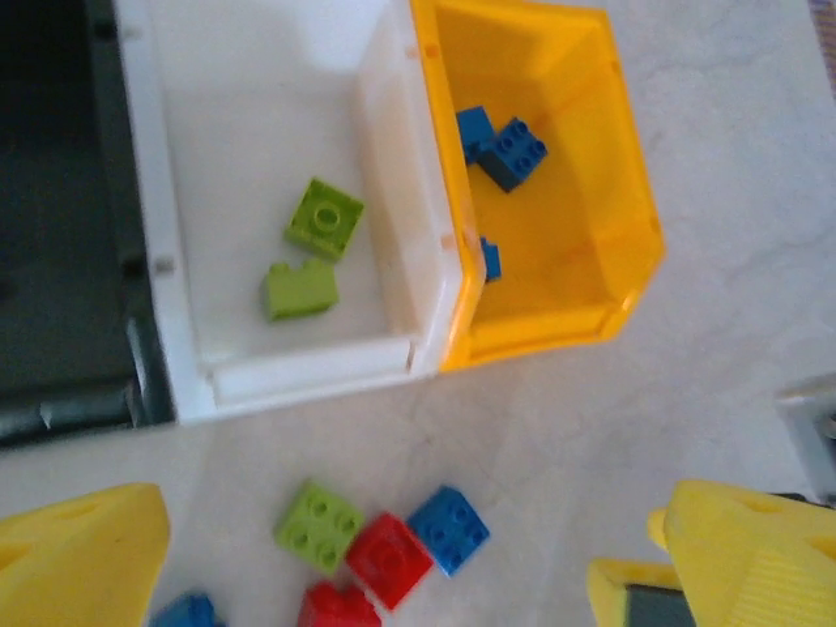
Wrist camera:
Query: Toward which side edge of the image should the white bin at <301, 369> be moved to line up with the gripper?
Result: right
Query: From the viewpoint of the camera, is the orange bin at <557, 320> to the right or left of the white bin at <301, 369>?
Result: right
